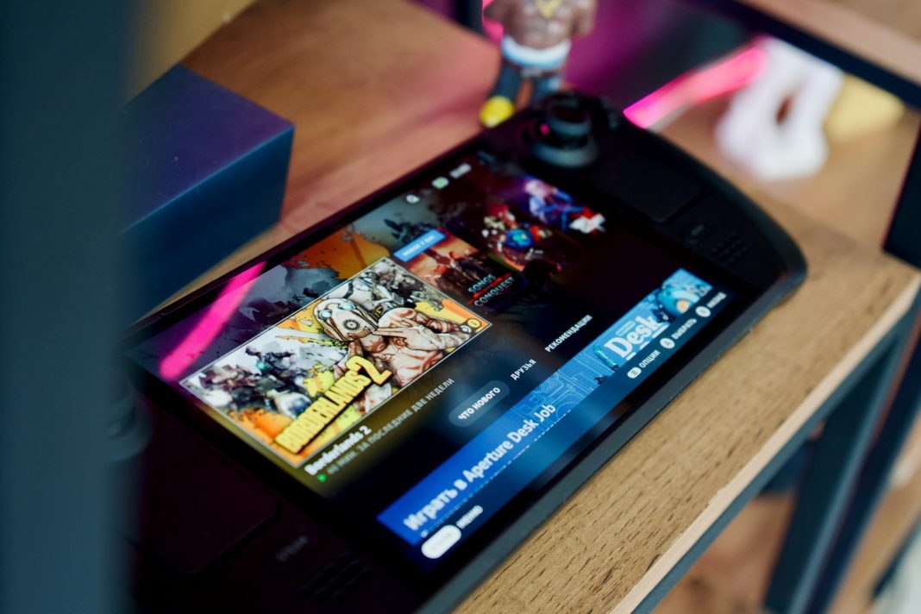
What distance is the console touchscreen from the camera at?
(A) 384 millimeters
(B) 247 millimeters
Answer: (A)
